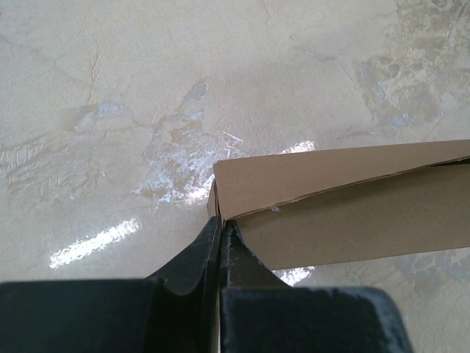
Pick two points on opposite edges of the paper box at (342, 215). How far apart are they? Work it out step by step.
Actual size ≈ 6.0 cm
Edge pixels: (336, 150), (347, 261)
Size in pixels = sqrt((347 - 336)^2 + (261 - 150)^2) = 112 px
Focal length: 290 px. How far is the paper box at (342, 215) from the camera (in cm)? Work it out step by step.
Depth = focal length * actual size / size in pixels = 290 * 6.0 / 112 = 15.5 cm
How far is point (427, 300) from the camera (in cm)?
24.9
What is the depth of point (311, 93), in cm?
27.1
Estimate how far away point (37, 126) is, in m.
0.238
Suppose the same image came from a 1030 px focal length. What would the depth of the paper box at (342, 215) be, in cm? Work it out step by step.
Depth = focal length * actual size / size in pixels = 1030 * 6.0 / 112 = 55.2 cm
